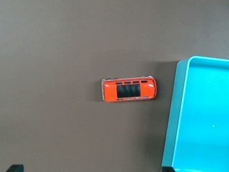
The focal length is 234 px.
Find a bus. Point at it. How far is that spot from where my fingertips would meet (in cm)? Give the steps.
Where the fingertips would meet: pixel (94, 171), depth: about 16.4 cm
Bus: pixel (129, 90), depth: about 49.9 cm
Ahead = object depth - fingertip depth = 49.9 - 16.4 = 33.5 cm
Right of the fingertips: about 5.2 cm
Down from the fingertips: about -5.1 cm
Distance = sqrt(ahead^2 + right^2 + down^2) = sqrt(33.5^2 + 5.2^2 + (-5.1)^2) = 34.3 cm
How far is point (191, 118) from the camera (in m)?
0.56
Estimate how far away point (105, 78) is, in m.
0.55
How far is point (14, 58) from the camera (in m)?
0.54
